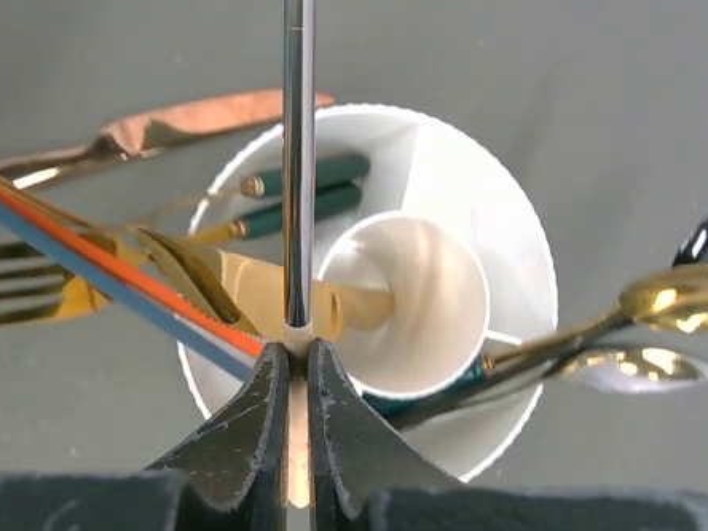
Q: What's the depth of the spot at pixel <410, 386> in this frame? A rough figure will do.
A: approximately 22 cm
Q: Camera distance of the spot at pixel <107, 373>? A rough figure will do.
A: approximately 29 cm
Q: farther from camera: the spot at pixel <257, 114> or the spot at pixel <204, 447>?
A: the spot at pixel <257, 114>
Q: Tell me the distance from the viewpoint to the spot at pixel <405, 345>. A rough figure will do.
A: approximately 25 cm
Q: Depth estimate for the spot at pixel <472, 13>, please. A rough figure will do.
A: approximately 36 cm
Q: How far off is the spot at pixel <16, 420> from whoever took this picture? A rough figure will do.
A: approximately 28 cm
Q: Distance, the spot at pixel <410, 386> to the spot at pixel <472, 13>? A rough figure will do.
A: approximately 24 cm
